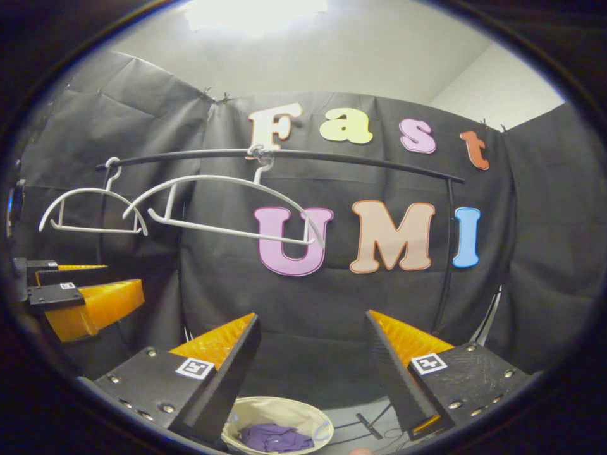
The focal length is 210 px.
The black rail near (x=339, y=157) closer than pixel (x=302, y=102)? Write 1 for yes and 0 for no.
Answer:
1
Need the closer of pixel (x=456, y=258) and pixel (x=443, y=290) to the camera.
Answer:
pixel (x=443, y=290)
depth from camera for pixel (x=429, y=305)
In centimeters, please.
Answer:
66.7 cm
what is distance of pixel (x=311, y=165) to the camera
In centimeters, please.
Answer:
78.0 cm
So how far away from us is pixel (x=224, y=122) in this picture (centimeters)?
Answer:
84.6 cm
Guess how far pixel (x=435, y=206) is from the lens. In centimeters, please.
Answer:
70.6 cm
